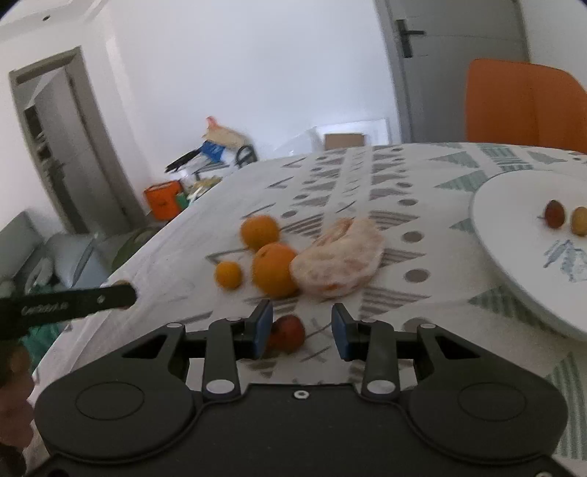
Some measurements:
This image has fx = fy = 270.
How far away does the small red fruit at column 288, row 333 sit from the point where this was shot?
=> The small red fruit at column 288, row 333 sits about 15.6 centimeters away.
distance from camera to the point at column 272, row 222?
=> Its depth is about 25.5 centimeters.
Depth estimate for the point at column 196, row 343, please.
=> About 8.5 centimeters from the camera.
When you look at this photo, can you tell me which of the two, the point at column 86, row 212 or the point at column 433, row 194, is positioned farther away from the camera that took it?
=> It would be the point at column 86, row 212.
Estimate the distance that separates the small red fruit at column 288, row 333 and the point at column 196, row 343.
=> approx 7.9 centimeters
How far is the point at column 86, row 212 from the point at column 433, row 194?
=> The distance is about 311.3 centimeters.
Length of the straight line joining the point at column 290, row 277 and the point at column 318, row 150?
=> About 148.9 centimeters.
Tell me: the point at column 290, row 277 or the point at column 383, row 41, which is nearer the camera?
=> Going with the point at column 290, row 277.
